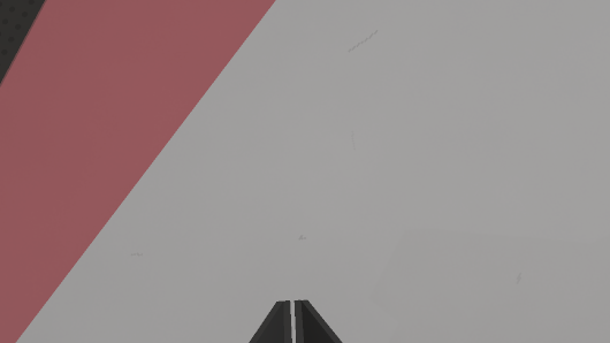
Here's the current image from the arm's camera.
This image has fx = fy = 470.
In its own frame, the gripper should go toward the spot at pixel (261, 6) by 8 mm left and 61 mm up.
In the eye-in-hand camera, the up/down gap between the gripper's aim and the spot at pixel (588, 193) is 10 mm up.
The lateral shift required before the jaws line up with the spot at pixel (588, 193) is 94 mm right.
